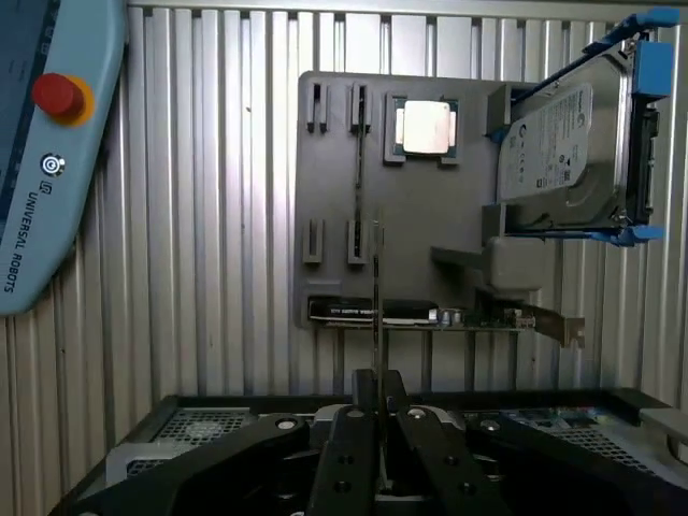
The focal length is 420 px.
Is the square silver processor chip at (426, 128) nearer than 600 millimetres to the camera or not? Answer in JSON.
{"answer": true}
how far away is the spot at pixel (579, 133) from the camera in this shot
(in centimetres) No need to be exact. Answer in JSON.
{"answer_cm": 25}
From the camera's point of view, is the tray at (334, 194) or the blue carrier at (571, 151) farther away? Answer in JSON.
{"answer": "tray"}
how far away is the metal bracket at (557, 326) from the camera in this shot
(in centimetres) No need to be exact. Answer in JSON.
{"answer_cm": 26}
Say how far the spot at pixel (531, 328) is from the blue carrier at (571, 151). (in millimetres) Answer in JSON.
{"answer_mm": 121}
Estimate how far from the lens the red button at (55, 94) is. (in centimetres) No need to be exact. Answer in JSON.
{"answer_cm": 30}
